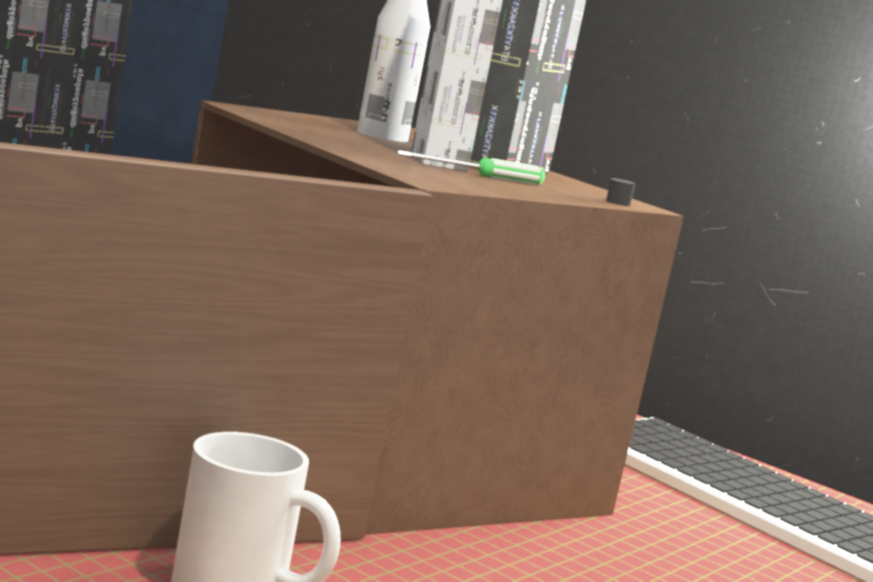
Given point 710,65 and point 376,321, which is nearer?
point 376,321

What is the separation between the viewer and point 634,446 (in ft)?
4.307

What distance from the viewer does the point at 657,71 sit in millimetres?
1546

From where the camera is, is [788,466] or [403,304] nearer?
[403,304]

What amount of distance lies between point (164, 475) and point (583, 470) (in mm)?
372

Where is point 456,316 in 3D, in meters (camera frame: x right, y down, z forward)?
(0.015, 0.019, 1.007)

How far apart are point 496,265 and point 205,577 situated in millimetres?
317

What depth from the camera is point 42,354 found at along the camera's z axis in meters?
0.843

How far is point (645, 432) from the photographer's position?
53.92 inches

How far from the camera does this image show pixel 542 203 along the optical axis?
102.2 cm

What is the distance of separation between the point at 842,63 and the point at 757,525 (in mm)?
510

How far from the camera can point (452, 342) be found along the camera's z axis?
1.011 metres

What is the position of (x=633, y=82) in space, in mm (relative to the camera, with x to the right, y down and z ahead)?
(224, -237, 1565)

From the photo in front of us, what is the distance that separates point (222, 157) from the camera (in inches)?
50.08

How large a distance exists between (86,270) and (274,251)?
124mm

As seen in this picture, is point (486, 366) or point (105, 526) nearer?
point (105, 526)

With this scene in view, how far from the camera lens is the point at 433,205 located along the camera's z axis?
96.7 centimetres
